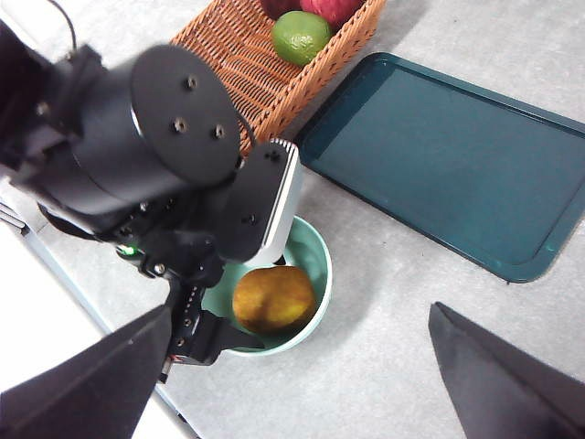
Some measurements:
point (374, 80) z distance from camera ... 0.46 m
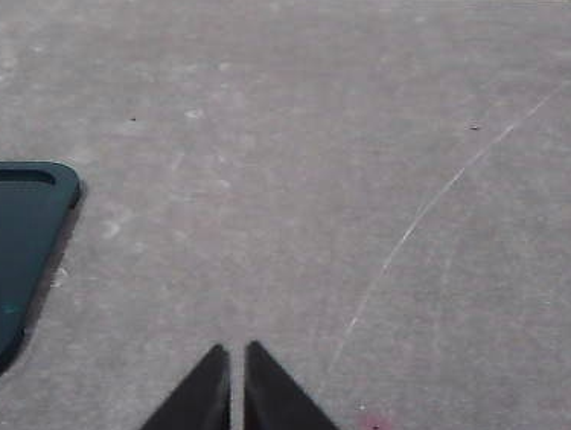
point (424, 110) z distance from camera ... 0.48 m
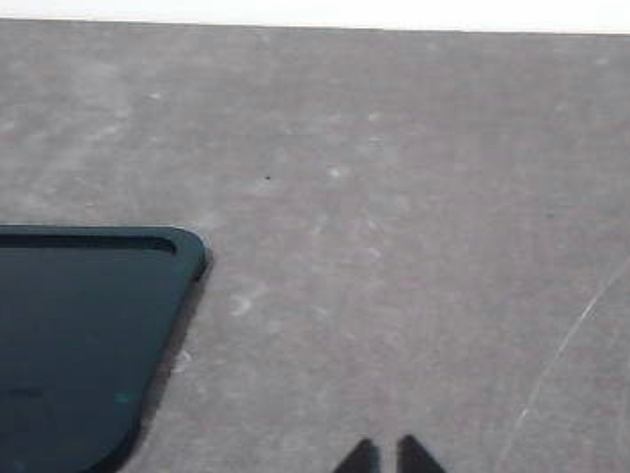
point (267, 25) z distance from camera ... 0.71 m
